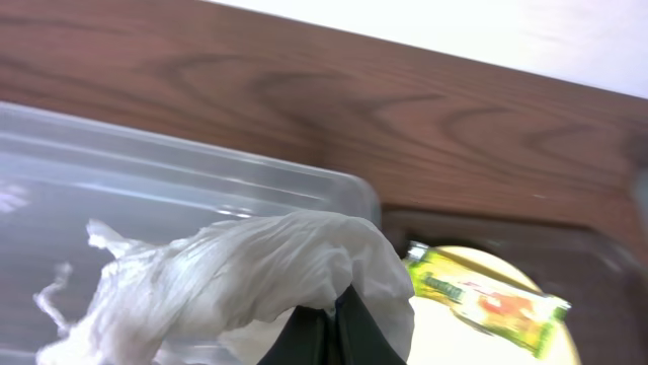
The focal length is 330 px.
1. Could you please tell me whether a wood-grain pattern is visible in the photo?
Yes, a brown surface with a wood-grain pattern is visible.
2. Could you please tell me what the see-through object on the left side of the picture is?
It is a clear plastic container.
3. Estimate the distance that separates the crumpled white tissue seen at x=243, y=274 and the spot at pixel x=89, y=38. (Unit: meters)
0.338 m.
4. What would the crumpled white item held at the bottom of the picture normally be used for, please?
Wiping or cleaning things up.
